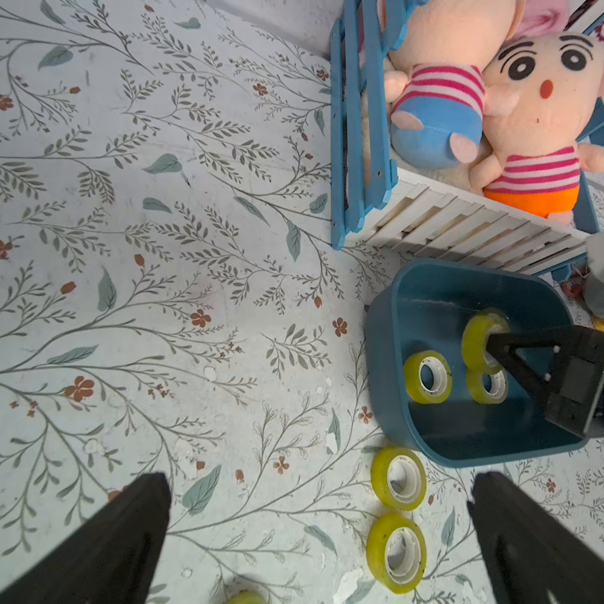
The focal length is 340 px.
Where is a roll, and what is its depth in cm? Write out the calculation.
Position in the image: (395, 539)
Opposite edges: (368, 539), (424, 568)
Size in pixels = sqrt((424 - 368)**2 + (568 - 539)**2) = 63 px
Physical size ~ 5.4 cm
Depth = focal length * physical size / size in pixels = 340 * 5.4 / 63 = 29.1 cm
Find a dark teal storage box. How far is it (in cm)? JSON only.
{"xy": [419, 315], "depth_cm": 37.6}
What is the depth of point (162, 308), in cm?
26.6
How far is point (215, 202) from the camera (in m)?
0.31
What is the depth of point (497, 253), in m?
0.40
